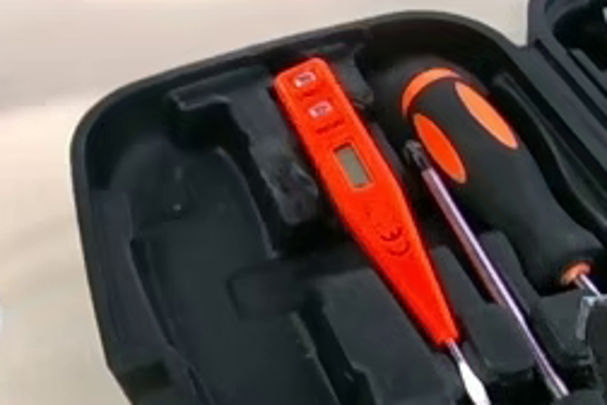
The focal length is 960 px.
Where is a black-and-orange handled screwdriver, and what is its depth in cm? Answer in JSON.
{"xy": [434, 100], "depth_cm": 27.6}
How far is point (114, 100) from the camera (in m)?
0.276
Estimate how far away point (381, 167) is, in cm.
25.7
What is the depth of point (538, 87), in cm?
27.3
